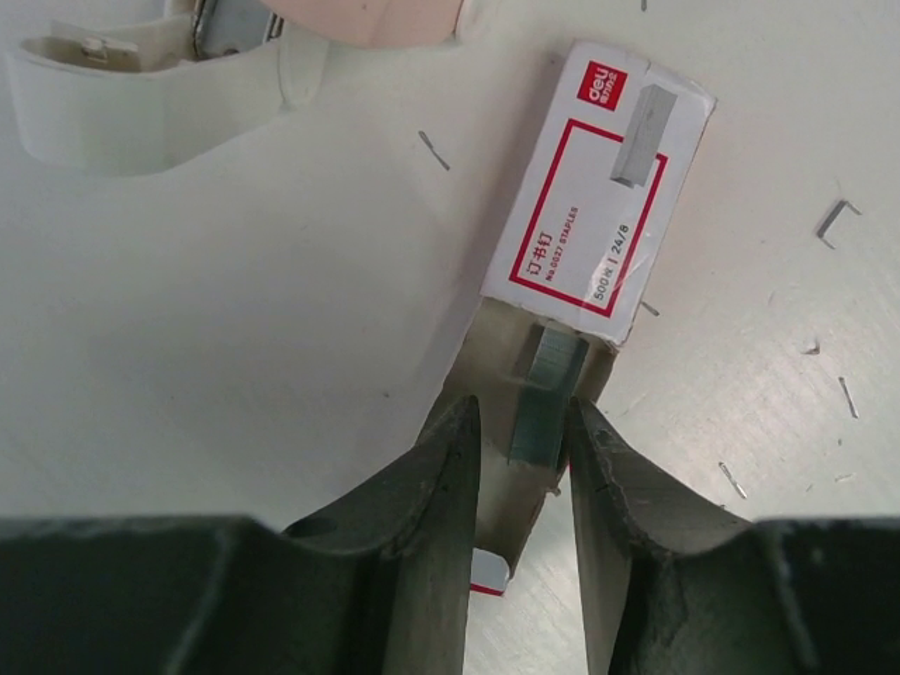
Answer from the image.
1. What is the longest measurement of the box @ <629, 113>? Tell me briefly.
Taking its longest dimension, the box @ <629, 113> measures about 6.6 cm.
2. In the real world, how wide is the box @ <629, 113>? Tell me briefly.
The width across the box @ <629, 113> works out to 3.7 cm.
3. Depth to the box @ <629, 113>, please. Tell me briefly.
The box @ <629, 113> has a depth from the camera of 14.7 cm.
